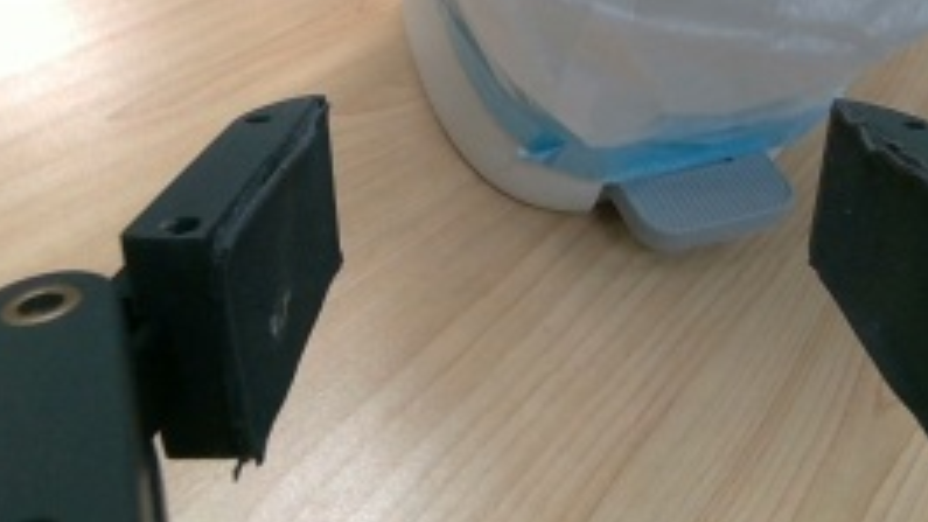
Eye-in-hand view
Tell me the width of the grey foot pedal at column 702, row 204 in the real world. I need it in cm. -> 3.0 centimeters.
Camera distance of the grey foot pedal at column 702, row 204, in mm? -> 279 millimeters.
